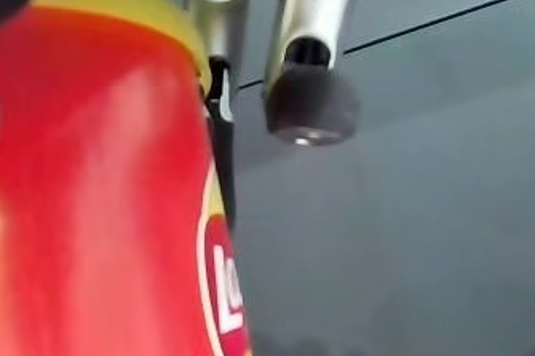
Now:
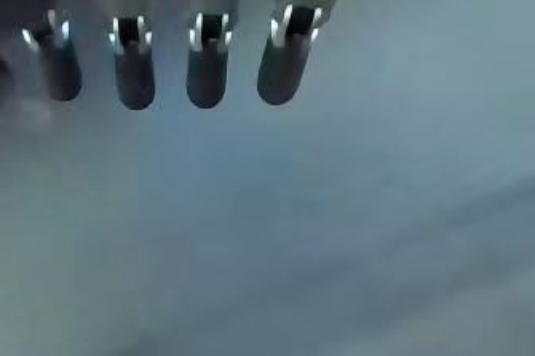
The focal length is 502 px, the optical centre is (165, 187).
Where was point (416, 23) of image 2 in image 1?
out of view
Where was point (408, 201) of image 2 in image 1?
hidden
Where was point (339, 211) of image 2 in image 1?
[251, 111]
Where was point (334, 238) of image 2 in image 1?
[243, 140]
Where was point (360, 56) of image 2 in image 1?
out of view
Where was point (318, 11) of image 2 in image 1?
on the gripper
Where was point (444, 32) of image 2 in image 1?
out of view
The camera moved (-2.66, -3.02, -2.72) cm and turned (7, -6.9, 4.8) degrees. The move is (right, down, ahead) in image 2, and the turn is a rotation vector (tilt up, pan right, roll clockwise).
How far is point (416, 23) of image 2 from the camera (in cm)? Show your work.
Match in image 1: out of view, so can't triangulate
Estimated depth ≈ 31.4 cm
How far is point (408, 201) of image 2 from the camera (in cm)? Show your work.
Match in image 1: hidden, so can't triangulate
Estimated depth ≈ 31.4 cm
